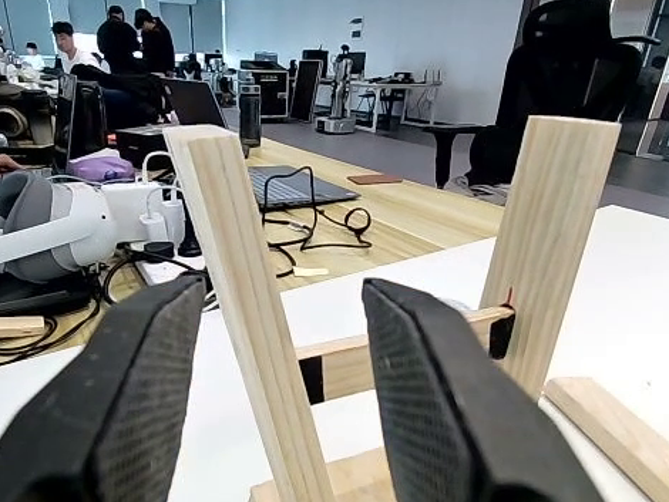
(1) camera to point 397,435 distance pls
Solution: about 7.9 cm
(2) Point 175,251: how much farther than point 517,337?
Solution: about 32.2 cm
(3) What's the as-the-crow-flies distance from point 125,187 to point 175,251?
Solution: about 10.8 cm
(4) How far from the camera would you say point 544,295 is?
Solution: about 22.1 cm
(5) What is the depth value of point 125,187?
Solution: about 54.9 cm
